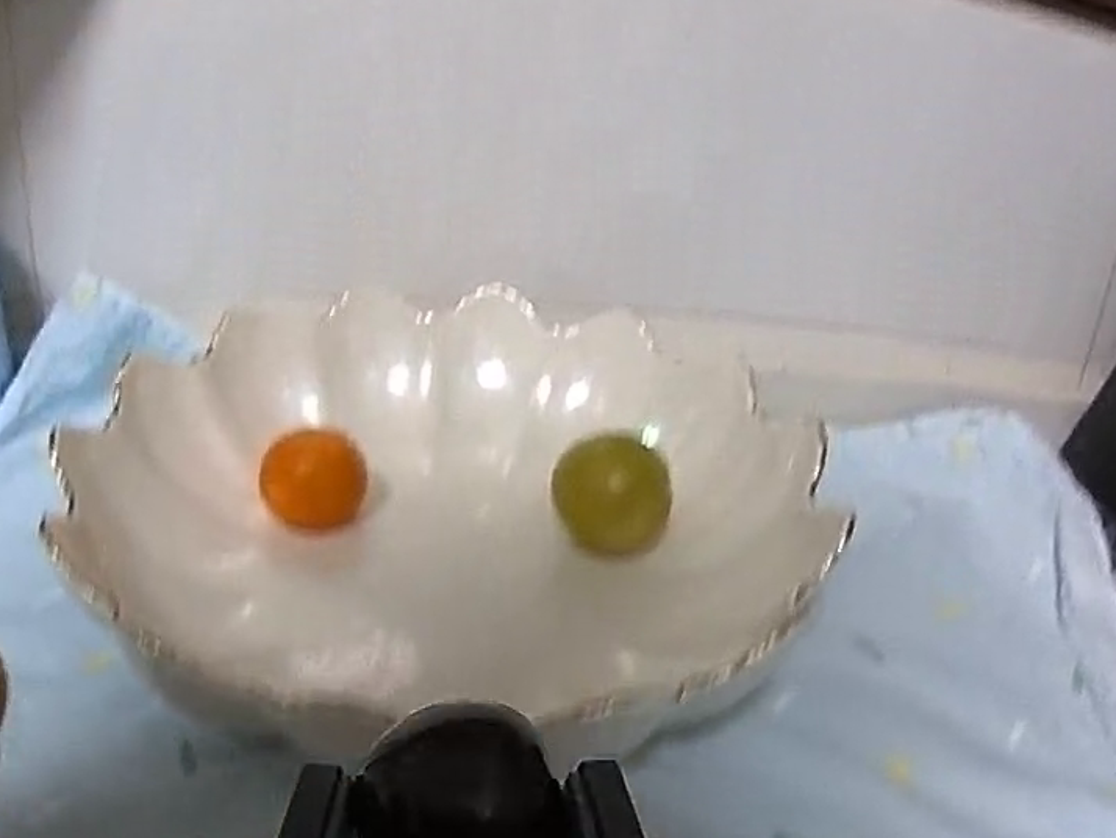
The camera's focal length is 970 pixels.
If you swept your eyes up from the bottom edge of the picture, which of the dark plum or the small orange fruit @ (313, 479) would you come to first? the dark plum
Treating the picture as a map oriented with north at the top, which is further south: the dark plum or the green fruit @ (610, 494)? the dark plum
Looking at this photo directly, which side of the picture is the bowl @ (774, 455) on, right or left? right
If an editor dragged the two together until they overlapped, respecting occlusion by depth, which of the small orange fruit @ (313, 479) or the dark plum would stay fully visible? the dark plum
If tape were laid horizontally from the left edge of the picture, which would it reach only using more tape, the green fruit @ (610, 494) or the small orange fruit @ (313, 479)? the green fruit
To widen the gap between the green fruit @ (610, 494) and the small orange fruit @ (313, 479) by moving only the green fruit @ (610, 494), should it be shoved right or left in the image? right
